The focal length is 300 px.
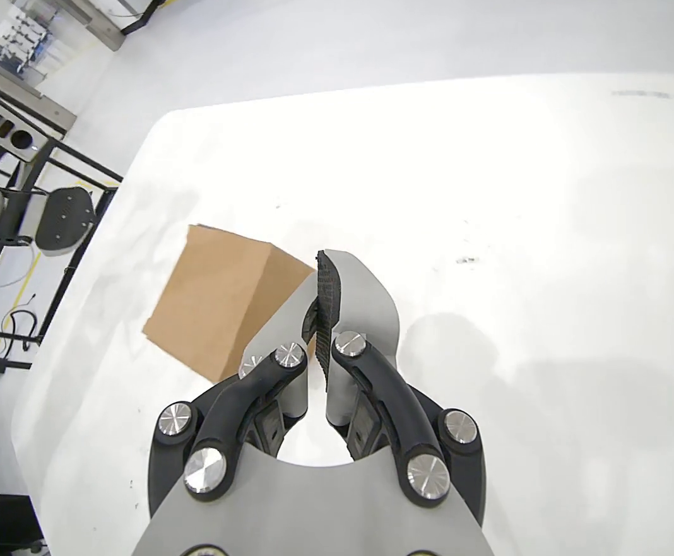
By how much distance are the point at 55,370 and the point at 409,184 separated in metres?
0.54

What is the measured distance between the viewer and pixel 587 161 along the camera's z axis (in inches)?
6.97

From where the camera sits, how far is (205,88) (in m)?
1.78

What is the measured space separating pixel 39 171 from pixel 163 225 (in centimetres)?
92.5

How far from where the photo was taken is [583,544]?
0.13 m

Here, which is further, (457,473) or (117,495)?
(117,495)

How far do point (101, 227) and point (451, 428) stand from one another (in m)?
0.59

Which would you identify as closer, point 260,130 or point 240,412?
point 240,412

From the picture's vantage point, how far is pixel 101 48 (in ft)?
10.69

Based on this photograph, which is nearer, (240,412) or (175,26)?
(240,412)

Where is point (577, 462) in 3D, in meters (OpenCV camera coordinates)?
(0.115, 0.089, 0.143)

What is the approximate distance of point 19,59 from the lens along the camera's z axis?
2.88m

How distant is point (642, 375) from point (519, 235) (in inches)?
3.63

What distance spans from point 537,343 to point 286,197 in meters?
0.23

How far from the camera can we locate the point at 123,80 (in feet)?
8.60

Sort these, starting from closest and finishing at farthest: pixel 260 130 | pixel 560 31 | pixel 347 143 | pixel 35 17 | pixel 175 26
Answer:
pixel 347 143, pixel 260 130, pixel 560 31, pixel 175 26, pixel 35 17

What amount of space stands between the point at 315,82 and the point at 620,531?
1.56 meters

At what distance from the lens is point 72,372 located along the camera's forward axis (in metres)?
0.39

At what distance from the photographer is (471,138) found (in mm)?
218

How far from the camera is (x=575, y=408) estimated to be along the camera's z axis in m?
0.15

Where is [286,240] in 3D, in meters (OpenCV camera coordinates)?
(-0.051, -0.032, 0.275)

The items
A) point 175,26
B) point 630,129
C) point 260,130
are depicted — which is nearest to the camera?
point 630,129

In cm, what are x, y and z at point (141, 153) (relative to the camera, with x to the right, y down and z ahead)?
(-33.1, -20.6, 48.0)
